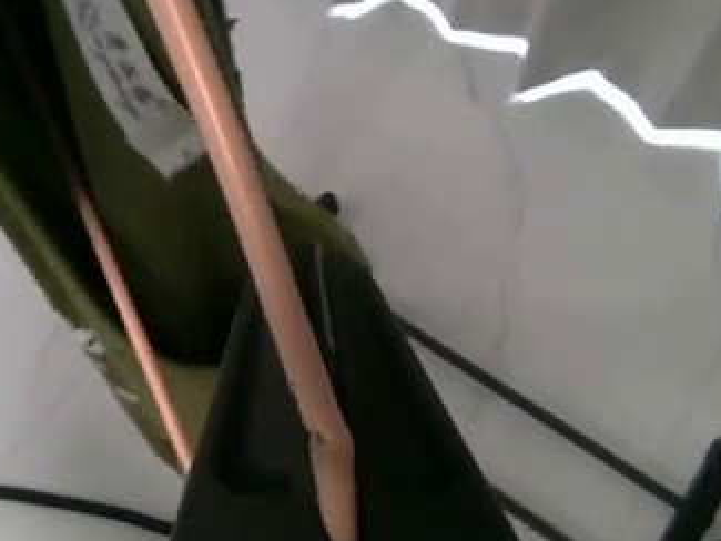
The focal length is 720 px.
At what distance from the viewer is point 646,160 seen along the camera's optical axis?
1333 mm

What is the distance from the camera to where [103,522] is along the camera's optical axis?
1037mm

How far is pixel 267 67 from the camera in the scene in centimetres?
142.1

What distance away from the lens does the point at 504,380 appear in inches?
45.86

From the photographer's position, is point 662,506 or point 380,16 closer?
point 662,506

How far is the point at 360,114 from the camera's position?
4.511ft

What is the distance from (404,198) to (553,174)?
26.1 cm

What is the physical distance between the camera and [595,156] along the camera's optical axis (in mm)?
1337

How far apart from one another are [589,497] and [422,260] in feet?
1.457

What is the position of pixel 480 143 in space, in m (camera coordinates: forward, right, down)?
(1.348, 0.211, -0.230)

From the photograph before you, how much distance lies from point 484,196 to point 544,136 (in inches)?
6.54

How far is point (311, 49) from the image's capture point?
1.439m

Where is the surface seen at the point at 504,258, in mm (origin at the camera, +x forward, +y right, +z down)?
(1253, 236, -20)

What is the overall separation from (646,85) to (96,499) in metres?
1.128

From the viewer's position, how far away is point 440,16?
143.0 centimetres

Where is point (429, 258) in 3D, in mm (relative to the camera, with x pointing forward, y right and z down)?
(1251, 112, -21)

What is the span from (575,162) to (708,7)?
313mm

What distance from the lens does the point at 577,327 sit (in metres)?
1.203

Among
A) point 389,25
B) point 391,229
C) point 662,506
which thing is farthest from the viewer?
point 389,25

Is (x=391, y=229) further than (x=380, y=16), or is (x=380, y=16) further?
(x=380, y=16)

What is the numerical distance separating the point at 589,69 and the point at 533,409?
24.07 inches

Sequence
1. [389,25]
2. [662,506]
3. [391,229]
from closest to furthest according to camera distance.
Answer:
[662,506]
[391,229]
[389,25]

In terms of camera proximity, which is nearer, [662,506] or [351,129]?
[662,506]
